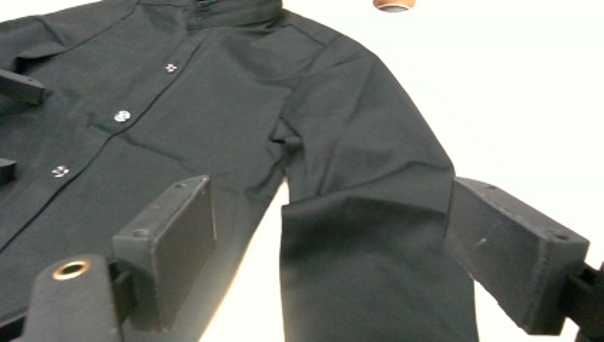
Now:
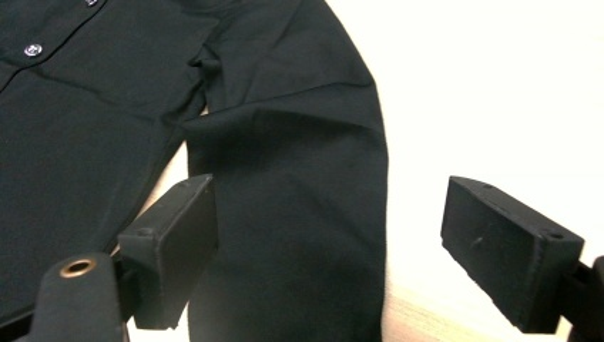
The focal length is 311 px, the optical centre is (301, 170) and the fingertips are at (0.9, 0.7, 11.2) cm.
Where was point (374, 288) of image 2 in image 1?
out of view
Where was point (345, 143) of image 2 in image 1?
[429, 230]
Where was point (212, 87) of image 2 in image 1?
[293, 163]
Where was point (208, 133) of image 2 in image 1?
[302, 220]
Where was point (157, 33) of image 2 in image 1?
[232, 101]
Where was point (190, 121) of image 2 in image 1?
[284, 209]
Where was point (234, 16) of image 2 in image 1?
[306, 87]
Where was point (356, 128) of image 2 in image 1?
[439, 215]
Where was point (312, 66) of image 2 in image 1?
[389, 144]
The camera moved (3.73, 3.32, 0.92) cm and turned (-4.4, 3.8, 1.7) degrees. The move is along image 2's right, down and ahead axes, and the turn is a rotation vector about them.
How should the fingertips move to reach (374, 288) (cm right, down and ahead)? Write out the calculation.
Match in image 1: out of view, so can't triangulate
Depth by eye ≈ 14.2 cm
Right of the camera = (x − centre x) × depth ÷ focal length = (374 − 301) × 14.2 ÷ 311 = 3.3 cm
Down from the camera = (y − centre y) × depth ÷ focal length = (288 − 170) × 14.2 ÷ 311 = 5.4 cm
From the fingertips = (right, down, depth) − fingertips = (3.3, 5.4, 14.2) − (0.9, 0.7, 11.2) = (2.4, 4.7, 3.0) cm
Would closing now pinch that exact spot? no
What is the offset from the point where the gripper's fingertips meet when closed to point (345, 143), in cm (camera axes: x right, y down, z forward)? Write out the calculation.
Match in image 1: (429, 230)
Lens distortion: small
Without the rotation = (429, 230) rotated by (4.4, -3.8, -1.7) degrees = (406, 201)
Disparity in x = 406 − 345 = 61 px
Pixels from centre = 406 − 301 = 105 px
Depth = (focal length × move right − pixels from centre × move ahead) ÷ disparity = (311 × 3.73 − 105 × 0.92) ÷ 61 = (1160.03 − 96.6) ÷ 61 = 1063.43 ÷ 61 = 17.4 cm
Right of the camera = (x − centre x) × depth ÷ focal length = (345 − 301) × 17.4 ÷ 311 = 2.5 cm
Down from the camera = (y − centre y) × depth ÷ focal length = (143 − 170) × 17.4 ÷ 311 = -1.5 cm
From the fingertips = (right, down, depth) − fingertips = (2.5, -1.5, 17.4) − (0.9, 0.7, 11.2) = (1.6, -2.2, 6.2) cm
Would closing now pinch that exact spot? no
